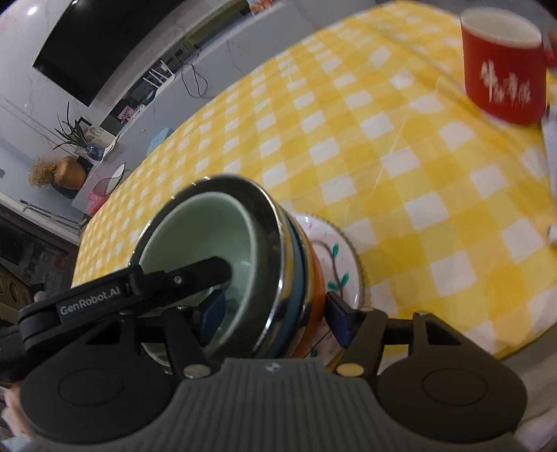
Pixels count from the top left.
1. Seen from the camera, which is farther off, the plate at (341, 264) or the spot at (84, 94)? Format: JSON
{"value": "spot at (84, 94)"}
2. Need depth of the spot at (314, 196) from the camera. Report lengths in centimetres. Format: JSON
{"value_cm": 26.2}
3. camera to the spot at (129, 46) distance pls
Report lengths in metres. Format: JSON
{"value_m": 1.261}
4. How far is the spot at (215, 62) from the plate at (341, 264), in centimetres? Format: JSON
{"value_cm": 170.1}
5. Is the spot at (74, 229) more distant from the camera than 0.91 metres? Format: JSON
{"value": true}
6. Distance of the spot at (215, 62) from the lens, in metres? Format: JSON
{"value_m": 1.395}
